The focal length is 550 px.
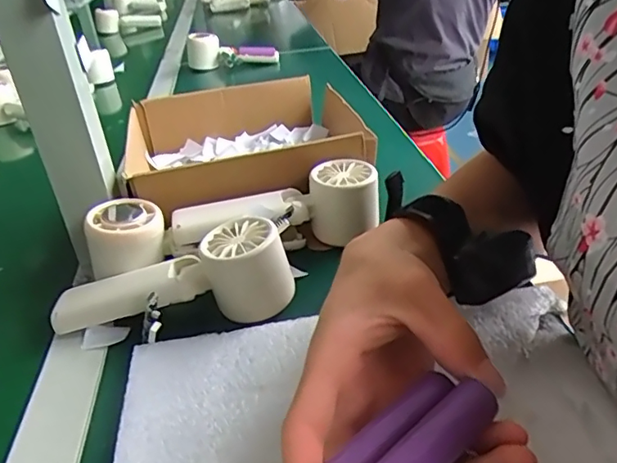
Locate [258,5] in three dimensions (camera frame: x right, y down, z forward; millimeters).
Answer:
(-156, -703, 1705)

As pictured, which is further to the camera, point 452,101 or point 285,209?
point 452,101

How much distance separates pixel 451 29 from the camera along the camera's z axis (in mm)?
1281

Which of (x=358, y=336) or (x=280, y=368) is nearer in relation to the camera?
(x=358, y=336)

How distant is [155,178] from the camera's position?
1.409 ft

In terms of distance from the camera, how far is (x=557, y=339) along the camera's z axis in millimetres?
331

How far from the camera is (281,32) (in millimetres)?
2384

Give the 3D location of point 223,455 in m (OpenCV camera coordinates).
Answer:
(-0.043, 0.114, 0.280)

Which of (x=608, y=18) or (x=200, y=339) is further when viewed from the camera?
(x=200, y=339)

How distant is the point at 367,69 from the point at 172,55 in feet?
1.627

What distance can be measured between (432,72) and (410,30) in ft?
0.380

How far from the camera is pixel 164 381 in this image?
12.78 inches

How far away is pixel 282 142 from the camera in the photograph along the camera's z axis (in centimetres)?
62.0

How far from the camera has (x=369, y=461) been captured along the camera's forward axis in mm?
195

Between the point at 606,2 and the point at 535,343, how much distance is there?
0.619 feet

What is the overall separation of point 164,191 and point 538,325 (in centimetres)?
29.1

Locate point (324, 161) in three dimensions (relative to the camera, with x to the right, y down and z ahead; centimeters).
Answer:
(1.3, -5.8, 45.6)

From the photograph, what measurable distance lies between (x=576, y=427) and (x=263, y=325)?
188mm

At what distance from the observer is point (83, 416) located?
322 millimetres

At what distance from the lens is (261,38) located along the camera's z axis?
2.174 metres

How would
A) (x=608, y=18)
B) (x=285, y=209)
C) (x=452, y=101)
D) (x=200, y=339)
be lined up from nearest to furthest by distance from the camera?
1. (x=608, y=18)
2. (x=200, y=339)
3. (x=285, y=209)
4. (x=452, y=101)

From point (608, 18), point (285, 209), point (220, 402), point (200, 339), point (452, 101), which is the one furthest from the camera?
point (452, 101)

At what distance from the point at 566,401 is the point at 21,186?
2.722 feet
